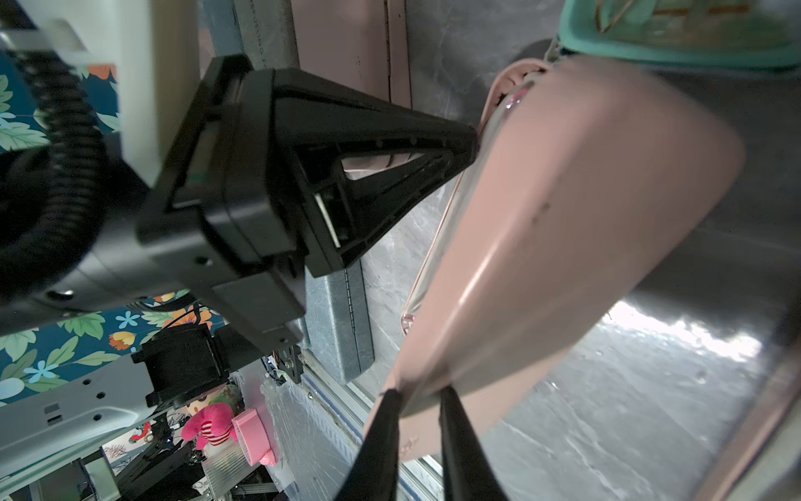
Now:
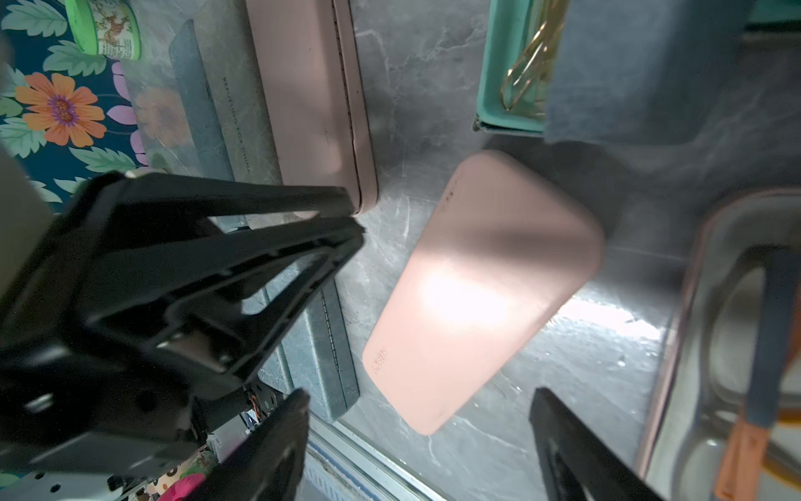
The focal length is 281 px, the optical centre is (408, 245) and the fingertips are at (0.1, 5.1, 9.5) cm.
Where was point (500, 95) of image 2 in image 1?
[596, 13]
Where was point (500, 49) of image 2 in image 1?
out of view
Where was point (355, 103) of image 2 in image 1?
[395, 30]
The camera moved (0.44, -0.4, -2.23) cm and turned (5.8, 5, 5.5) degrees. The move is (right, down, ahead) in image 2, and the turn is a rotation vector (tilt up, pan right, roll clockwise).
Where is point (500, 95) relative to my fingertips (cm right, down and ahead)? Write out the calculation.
In image 1: (596, 13)
Lens distortion: small
With the camera's turn undone = (596, 13) rotated by (-5.8, -5, -5.5) degrees = (532, 53)
Parallax in y = 53 - 95 = -42 px
Pixels from centre = 53 - 245 = -192 px
Depth = (focal length × move down - pixels from centre × move ahead) / parallax = (281 × (-0.4) - (-192) × (-2.23)) / (-42) = (-112.4 - 428.16) / (-42) = -540.56 / (-42) = 12.9 cm
Right of the camera ≈ 4.2 cm
Down from the camera ≈ -6.4 cm
Offset = (right, down, depth) - fingertips = (4.2, -6.4, 12.9) - (0.1, 5.1, 9.5) = (4.1, -11.5, 3.4) cm
Between the fingers? no
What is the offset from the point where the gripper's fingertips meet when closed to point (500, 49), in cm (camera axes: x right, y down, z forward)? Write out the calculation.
In image 1: out of view, so can't triangulate
Depth by eye ≈ 12.0 cm
Right of the camera ≈ 3.9 cm
Down from the camera ≈ -7.8 cm
Offset = (right, down, depth) - fingertips = (3.9, -7.8, 12.0) - (0.1, 5.1, 9.5) = (3.8, -12.9, 2.5) cm
Between the fingers? no
